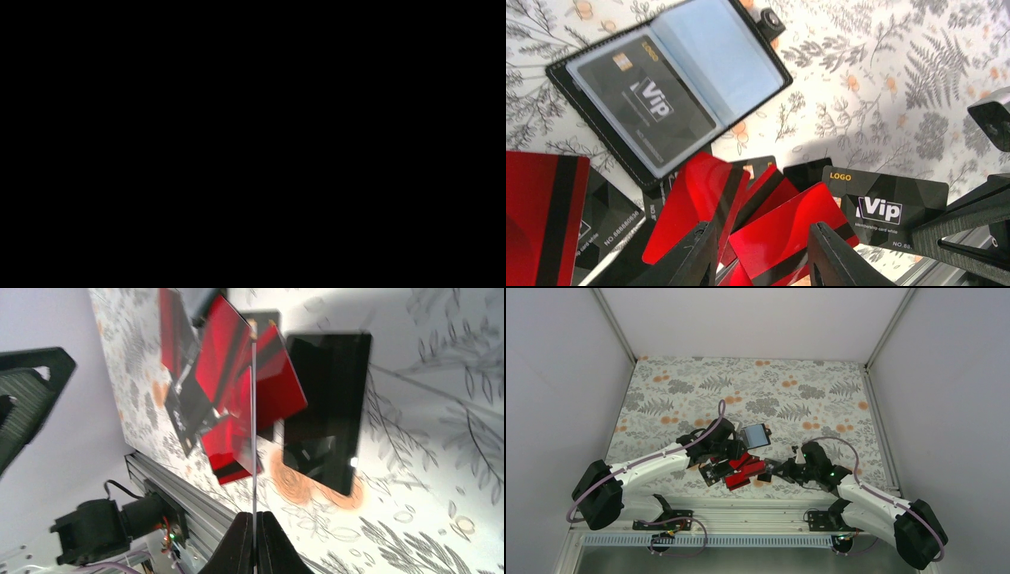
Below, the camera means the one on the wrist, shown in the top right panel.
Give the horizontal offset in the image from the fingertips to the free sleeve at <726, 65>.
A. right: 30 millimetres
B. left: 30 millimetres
B.
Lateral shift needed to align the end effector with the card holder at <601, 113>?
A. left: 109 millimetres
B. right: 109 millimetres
A.
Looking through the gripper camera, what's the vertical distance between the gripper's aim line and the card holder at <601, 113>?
Up: 16 millimetres.
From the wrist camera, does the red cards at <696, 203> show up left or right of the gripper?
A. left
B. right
A.
